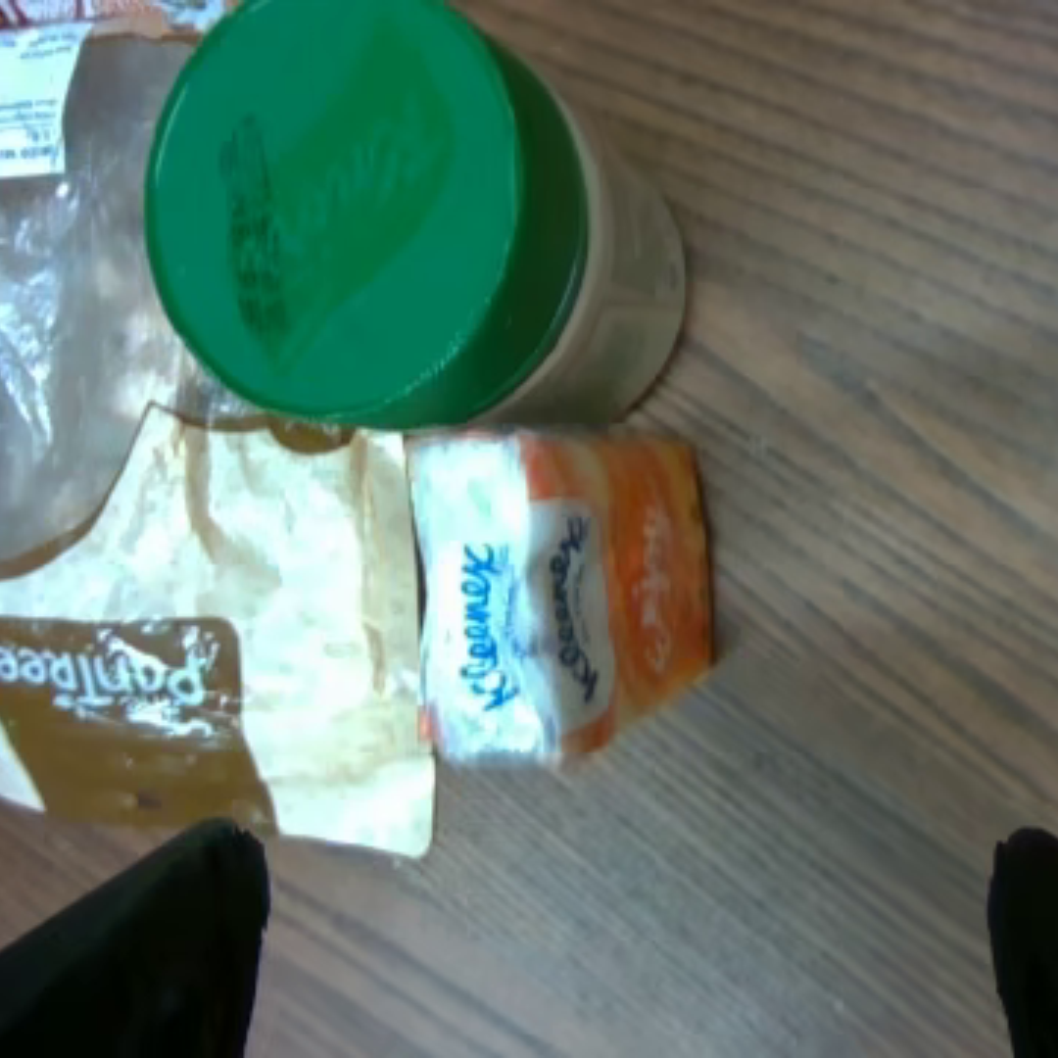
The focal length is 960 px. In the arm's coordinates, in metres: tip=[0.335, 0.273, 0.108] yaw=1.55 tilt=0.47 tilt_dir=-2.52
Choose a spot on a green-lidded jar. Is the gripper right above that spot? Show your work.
Green-lidded jar: at (415, 254)
Going straight down, the gripper lands at: (804, 657)
Error right in the image ≈ -0.045 m
Error up in the image ≈ 0.071 m
Image right, in the arm's axes = (cos(yaw), sin(yaw)) = (cos(1.55), sin(1.55)) = (0.021, 1.000)
Image up, in the arm's axes = (-sin(yaw), cos(yaw)) = (-1.000, 0.021)
Move = error right × image right + error up × image up = -0.045 × (0.021, 1.000) + 0.071 × (-1.000, 0.021) = (-0.072, -0.044) m
New position = tip + move = (0.335, 0.273) + (-0.072, -0.044) = (0.263, 0.229) m
Length of the move = √((-0.072)² + (-0.044)²) = 0.084 m
Lined up (within 0.02 m)? 0.084 ≥ 0.02, so no
